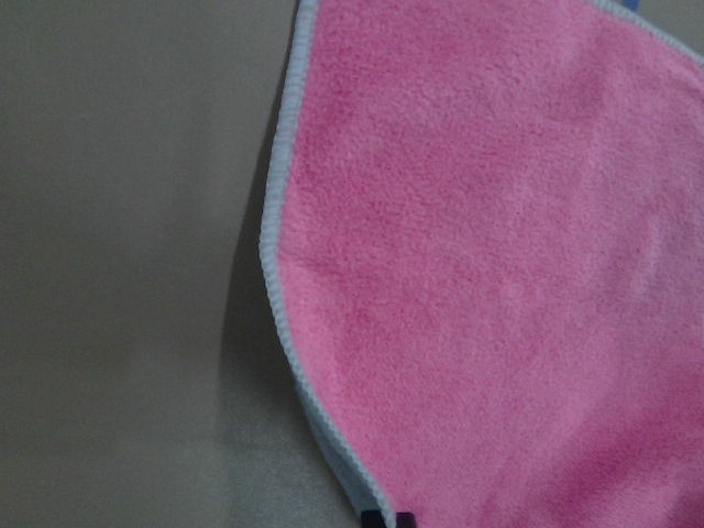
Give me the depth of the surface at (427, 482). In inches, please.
7.9 in
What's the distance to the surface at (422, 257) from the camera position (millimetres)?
204 mm
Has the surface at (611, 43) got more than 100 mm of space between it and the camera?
Yep
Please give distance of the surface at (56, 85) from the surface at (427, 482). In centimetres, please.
18.9 cm
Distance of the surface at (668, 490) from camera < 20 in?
Yep
